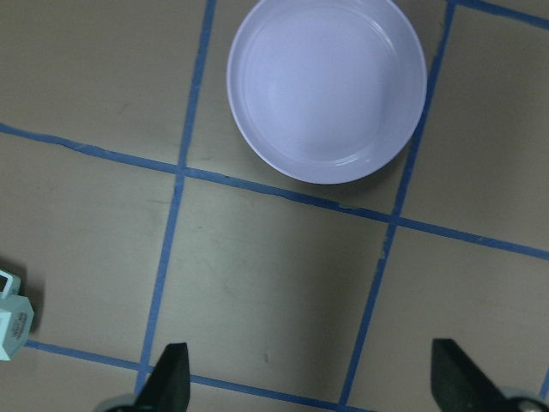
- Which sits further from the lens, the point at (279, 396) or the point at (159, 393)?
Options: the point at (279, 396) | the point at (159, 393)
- the point at (279, 396)
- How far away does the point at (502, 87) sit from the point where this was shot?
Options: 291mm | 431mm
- 431mm
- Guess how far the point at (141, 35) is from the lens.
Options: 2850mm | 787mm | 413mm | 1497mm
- 413mm
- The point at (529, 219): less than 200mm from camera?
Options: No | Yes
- No
